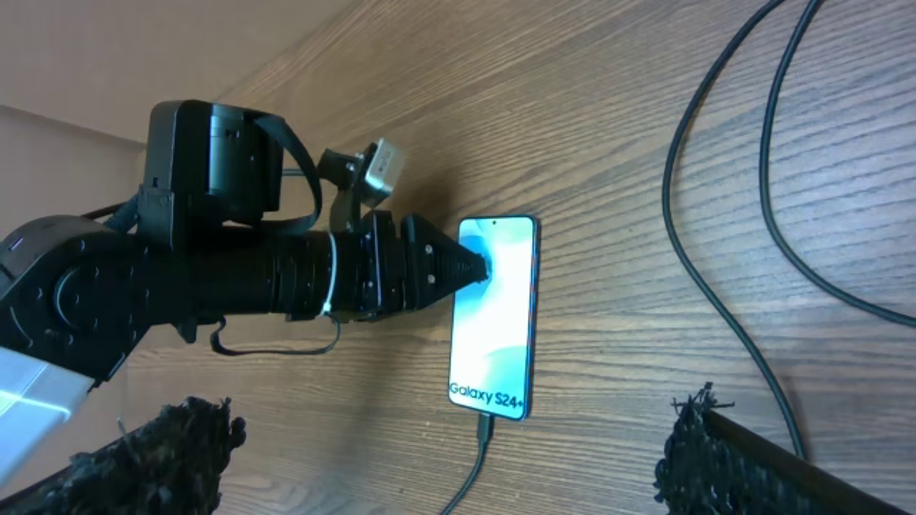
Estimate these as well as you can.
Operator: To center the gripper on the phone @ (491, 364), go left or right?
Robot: right
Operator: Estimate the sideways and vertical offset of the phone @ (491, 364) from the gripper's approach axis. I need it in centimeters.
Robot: right by 2.9 centimetres, down by 16.3 centimetres
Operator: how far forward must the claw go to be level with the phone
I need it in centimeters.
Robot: 23.1 centimetres
